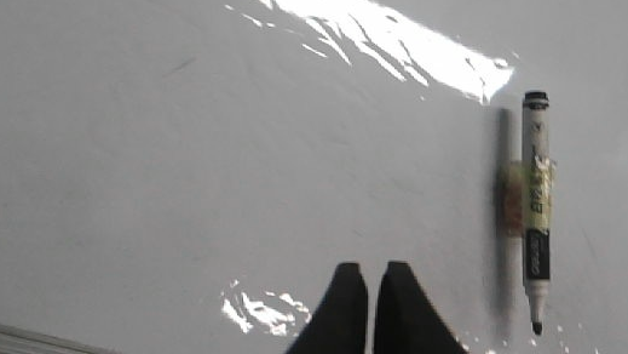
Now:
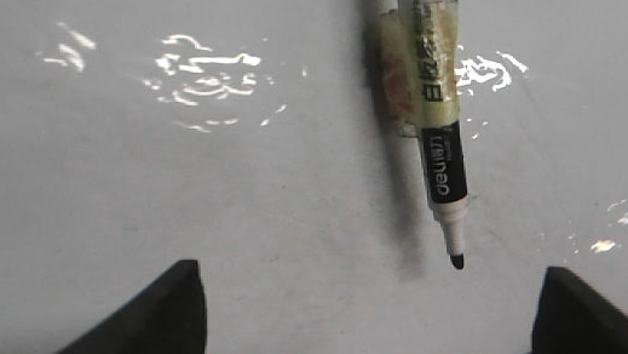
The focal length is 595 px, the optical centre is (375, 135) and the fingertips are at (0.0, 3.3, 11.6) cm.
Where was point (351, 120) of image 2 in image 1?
[481, 220]
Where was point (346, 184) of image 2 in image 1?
[471, 260]
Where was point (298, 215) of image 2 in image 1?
[441, 267]
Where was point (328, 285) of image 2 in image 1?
[448, 323]
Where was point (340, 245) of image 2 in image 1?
[460, 299]
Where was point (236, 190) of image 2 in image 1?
[412, 236]
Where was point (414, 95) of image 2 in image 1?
[524, 208]
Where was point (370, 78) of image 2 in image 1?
[496, 199]
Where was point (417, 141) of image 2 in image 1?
[521, 239]
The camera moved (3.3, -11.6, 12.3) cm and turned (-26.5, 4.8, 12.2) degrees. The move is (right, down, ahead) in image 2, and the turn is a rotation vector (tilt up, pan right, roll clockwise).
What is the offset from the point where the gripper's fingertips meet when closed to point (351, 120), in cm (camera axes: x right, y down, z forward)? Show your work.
In image 1: (481, 220)
Lens distortion: small
With the camera's turn undone = (481, 220) rotated by (26.5, -4.8, -12.2) degrees = (419, -80)
Shift in y = -80 - 120 = -200 px
Pixels from centre = -80 - 135 = -215 px
Depth = (focal length * move down - pixels from centre * move ahead) / shift = (595 * (-11.6) - (-215) * 12.3) / (-200) = (-6902 - (-2644.5)) / (-200) = -4257.5 / (-200) = 21.3 cm
Right of the camera = (x - centre x) * depth / focal length = (351 - 375) * 21.3 / 595 = -0.9 cm
Down from the camera = (y - centre y) * depth / focal length = (120 - 135) * 21.3 / 595 = -0.5 cm
From the fingertips = (right, down, depth) - fingertips = (-0.9, -0.5, 21.3) - (0.0, 3.3, 11.6) = (-0.9, -3.8, 9.7) cm
Would closing now pinch that exact spot? no
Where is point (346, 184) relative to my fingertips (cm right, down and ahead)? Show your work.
In image 1: (471, 260)
Lens distortion: small
With the camera's turn undone = (471, 260) rotated by (26.5, -4.8, -12.2) degrees = (416, -37)
Shift in y = -37 - 184 = -221 px
Pixels from centre = -37 - 135 = -172 px
Depth = (focal length * move down - pixels from centre * move ahead) / shift = (595 * (-11.6) - (-172) * 12.3) / (-221) = (-6902 - (-2115.6)) / (-221) = -4786.4 / (-221) = 21.7 cm
Right of the camera = (x - centre x) * depth / focal length = (346 - 375) * 21.7 / 595 = -1.1 cm
Down from the camera = (y - centre y) * depth / focal length = (184 - 135) * 21.7 / 595 = 1.8 cm
From the fingertips = (right, down, depth) - fingertips = (-1.1, 1.8, 21.7) - (0.0, 3.3, 11.6) = (-1.1, -1.5, 10.1) cm
Would closing now pinch that exact spot? no
